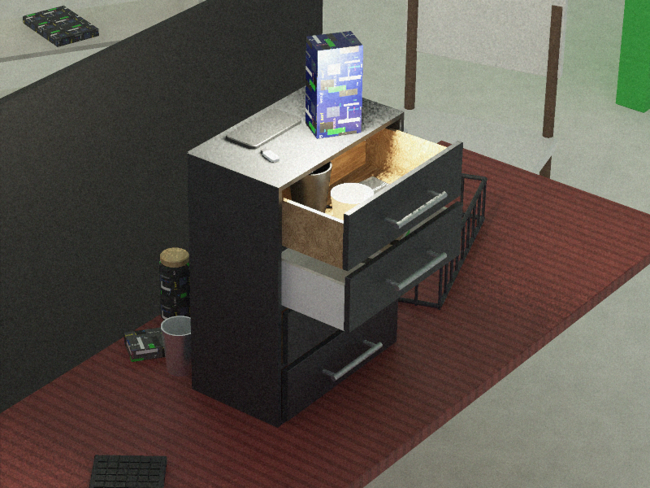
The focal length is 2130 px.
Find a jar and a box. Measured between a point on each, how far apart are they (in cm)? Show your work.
Jar: pixel (175, 283), depth ≈ 418.3 cm
Box: pixel (145, 344), depth ≈ 412.1 cm
Difference in the image plane ≈ 12.8 cm
Depth difference = 418.3 − 412.1 = 6.2 cm
Straight-line distance = √(difference in the image plane² + depth difference²) = √(12.8² + 6.2²) = 14.2 cm
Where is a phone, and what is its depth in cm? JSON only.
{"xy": [263, 128], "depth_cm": 385.5}
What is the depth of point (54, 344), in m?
4.615
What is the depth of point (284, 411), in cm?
392.3
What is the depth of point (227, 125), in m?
4.869
